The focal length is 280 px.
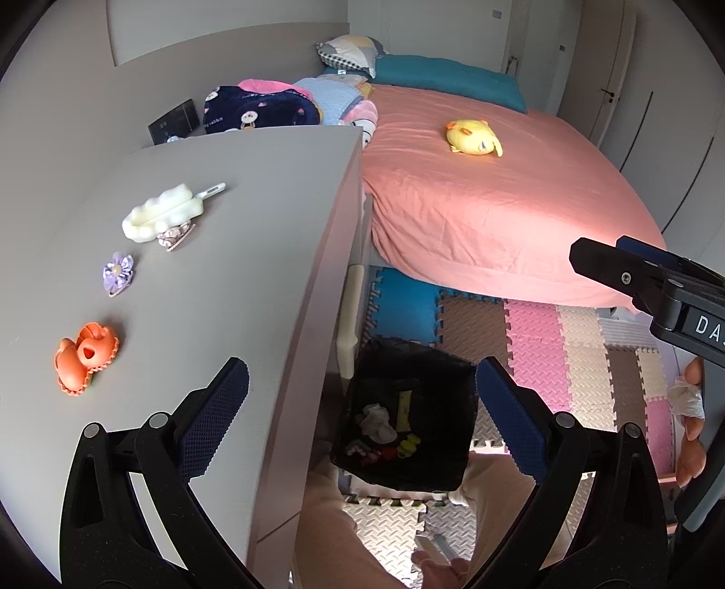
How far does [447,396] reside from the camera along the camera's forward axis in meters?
0.790

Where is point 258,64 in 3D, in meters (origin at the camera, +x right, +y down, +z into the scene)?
(-0.408, -0.859, 0.757)

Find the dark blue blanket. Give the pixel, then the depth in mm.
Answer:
(254, 111), 516 mm

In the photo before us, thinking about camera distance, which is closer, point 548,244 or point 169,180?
point 169,180

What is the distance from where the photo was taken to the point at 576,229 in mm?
736

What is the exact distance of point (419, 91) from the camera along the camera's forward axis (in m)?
1.423

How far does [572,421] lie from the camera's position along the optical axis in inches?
2.38

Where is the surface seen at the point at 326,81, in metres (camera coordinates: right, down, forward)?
(-0.158, -0.858, 0.921)

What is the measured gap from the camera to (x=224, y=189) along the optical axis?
0.917ft

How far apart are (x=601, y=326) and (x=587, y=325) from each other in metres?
0.107

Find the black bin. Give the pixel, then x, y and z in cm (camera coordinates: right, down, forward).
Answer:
[453, 458], at (22.7, 43.3, 59.9)

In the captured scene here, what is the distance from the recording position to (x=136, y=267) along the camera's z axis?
8.33 inches

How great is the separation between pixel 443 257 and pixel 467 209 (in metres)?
0.203

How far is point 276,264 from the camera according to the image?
21.5cm

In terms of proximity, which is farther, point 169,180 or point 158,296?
point 169,180

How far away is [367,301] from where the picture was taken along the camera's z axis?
1.079m

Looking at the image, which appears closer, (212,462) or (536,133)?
(212,462)

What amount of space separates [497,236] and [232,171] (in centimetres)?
79.4

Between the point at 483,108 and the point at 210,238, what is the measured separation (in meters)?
1.756
